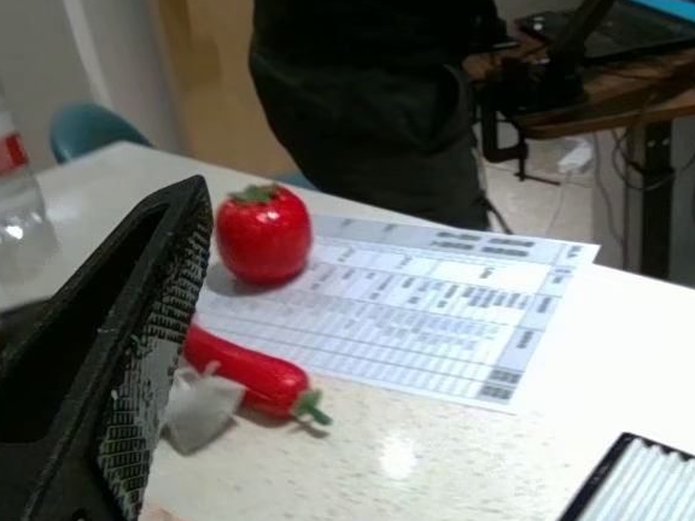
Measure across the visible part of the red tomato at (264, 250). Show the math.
Real size ≈ 7.7 cm
Edge pixels: (264, 186), (264, 285)
Apparent size = 285 - 186 = 99 px
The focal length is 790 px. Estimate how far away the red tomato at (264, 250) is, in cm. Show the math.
Distance = focal length * real size / apparent size = 790 * 7.7 / 99 = 61.4 cm
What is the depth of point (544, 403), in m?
0.461
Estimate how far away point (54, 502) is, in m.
0.074
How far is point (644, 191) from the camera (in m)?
1.449
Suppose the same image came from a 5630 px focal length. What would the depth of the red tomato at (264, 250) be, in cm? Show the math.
Distance = focal length * real size / apparent size = 5630 * 7.7 / 99 = 437.9 cm
